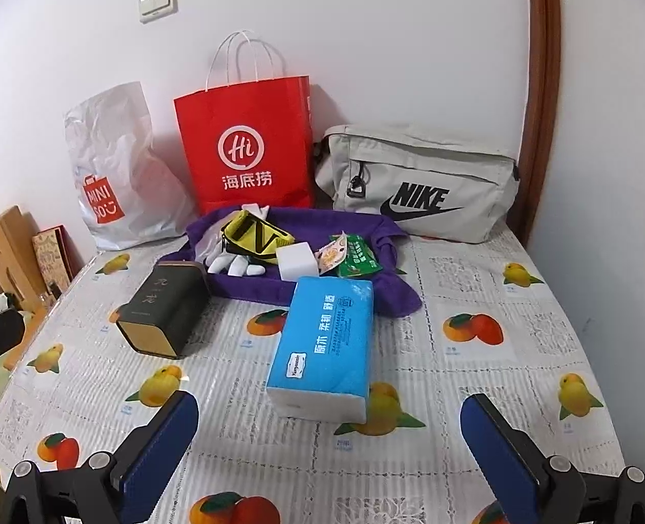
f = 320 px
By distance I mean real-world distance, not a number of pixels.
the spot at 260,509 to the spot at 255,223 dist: 411 millimetres
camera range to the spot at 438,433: 255 millimetres
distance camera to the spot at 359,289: 347 millimetres
